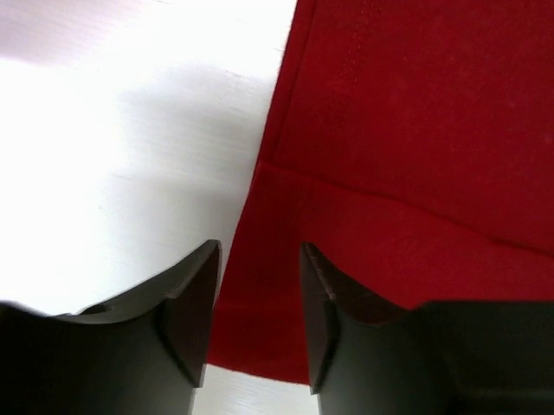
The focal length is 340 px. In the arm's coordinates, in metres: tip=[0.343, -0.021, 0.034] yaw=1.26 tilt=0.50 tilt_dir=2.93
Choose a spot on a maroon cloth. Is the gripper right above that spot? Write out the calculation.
Maroon cloth: at (407, 160)
Spot straight below the gripper: (262, 225)
Gap right in the image ≈ 0.066 m
Gap up in the image ≈ 0.035 m
Image right, in the arm's axes = (cos(yaw), sin(yaw)) = (cos(1.26), sin(1.26)) = (0.306, 0.952)
Image up, in the arm's axes = (-sin(yaw), cos(yaw)) = (-0.952, 0.306)
Move = gap right × image right + gap up × image up = 0.066 × (0.306, 0.952) + 0.035 × (-0.952, 0.306) = (-0.013, 0.074) m
Target = tip + move = (0.343, -0.021) + (-0.013, 0.074) = (0.330, 0.053) m
Length of the move = √((-0.013)² + 0.074²) = 0.075 m
Lined up (within 0.02 m)? 0.075 ≥ 0.02, so no
